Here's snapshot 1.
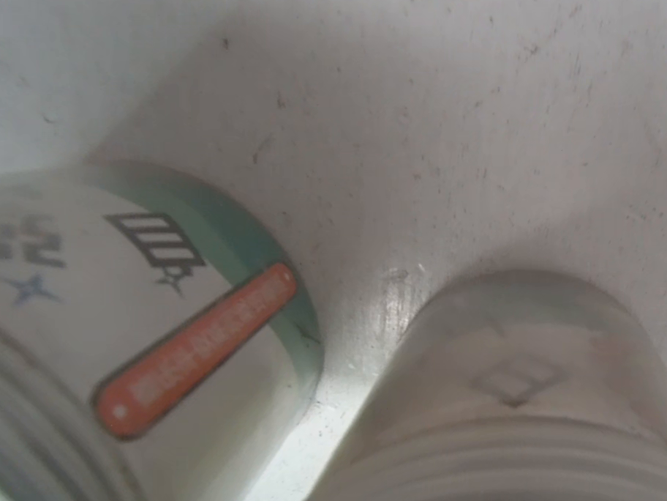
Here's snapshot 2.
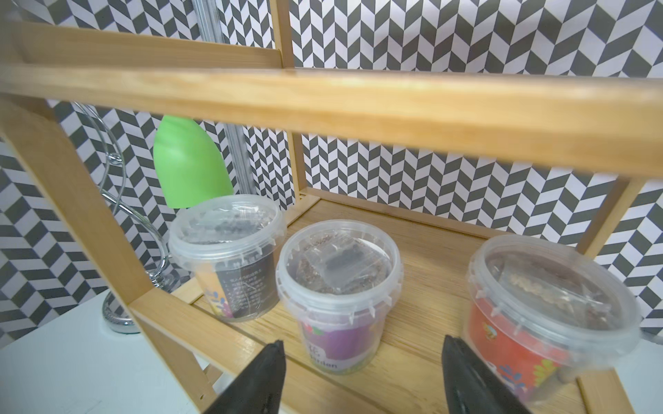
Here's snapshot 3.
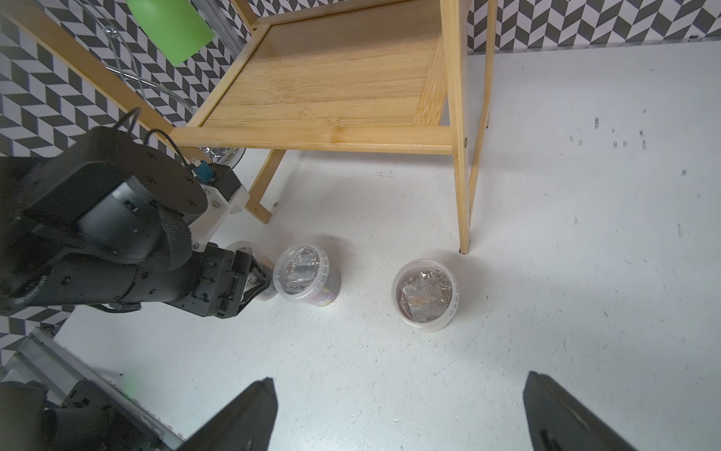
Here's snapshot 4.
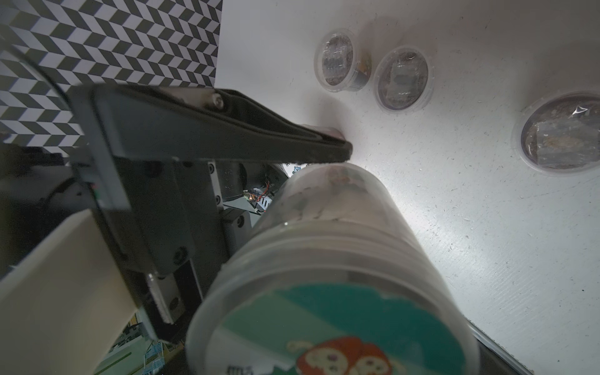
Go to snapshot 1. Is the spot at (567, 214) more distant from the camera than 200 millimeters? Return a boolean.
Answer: False
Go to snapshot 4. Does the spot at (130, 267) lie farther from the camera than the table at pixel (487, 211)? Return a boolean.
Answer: False
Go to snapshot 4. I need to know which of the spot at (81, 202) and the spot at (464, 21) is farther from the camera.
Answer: That's the spot at (464, 21).
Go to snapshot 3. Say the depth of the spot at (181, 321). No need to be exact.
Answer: Approximately 417 millimeters.
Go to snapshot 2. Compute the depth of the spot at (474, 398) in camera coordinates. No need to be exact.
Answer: About 66 millimeters from the camera.
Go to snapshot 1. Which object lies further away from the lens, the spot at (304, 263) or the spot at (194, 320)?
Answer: The spot at (304, 263) is further.
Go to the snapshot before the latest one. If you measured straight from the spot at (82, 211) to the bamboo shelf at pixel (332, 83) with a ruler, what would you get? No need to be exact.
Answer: Best guess: 217 millimeters.
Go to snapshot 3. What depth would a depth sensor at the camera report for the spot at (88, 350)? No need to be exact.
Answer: It's roughly 448 millimeters from the lens.
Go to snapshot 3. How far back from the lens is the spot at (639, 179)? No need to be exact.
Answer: The spot at (639, 179) sits about 299 millimeters away.
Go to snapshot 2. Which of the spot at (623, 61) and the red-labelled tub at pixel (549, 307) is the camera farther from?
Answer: Probably the spot at (623, 61).
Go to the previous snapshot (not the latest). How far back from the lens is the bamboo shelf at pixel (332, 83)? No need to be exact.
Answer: Somewhere near 280 millimeters.
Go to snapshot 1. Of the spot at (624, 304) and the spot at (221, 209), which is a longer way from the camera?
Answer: The spot at (221, 209) is deeper.
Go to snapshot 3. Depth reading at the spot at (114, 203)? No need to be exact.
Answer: 182 millimeters or so.
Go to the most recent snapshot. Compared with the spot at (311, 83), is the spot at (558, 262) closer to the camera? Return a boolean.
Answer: True
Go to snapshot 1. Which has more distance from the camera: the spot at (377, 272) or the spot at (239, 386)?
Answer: My answer is the spot at (377, 272).
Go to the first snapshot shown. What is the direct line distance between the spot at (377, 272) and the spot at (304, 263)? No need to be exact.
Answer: My estimate is 19 millimeters.
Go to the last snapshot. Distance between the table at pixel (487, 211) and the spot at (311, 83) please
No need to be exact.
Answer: The distance is about 322 millimeters.
